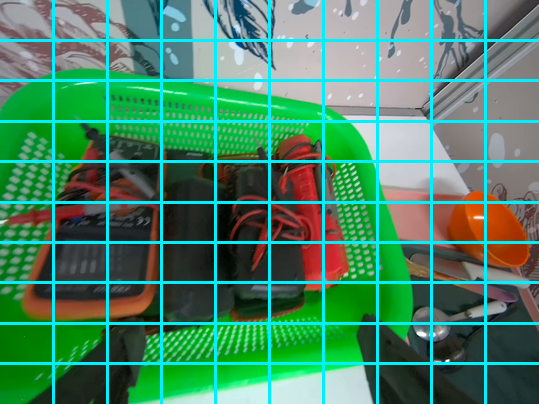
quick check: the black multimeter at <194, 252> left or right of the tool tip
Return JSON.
{"answer": "left"}
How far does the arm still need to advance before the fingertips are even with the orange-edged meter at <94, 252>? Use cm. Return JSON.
{"answer_cm": 7.5}
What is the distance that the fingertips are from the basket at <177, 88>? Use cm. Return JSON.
{"answer_cm": 24.2}
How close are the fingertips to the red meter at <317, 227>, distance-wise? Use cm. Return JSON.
{"answer_cm": 15.9}
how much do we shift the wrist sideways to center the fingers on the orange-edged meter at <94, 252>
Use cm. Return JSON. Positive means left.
{"left_cm": 12.1}
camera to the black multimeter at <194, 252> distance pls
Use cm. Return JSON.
{"answer_cm": 19.5}
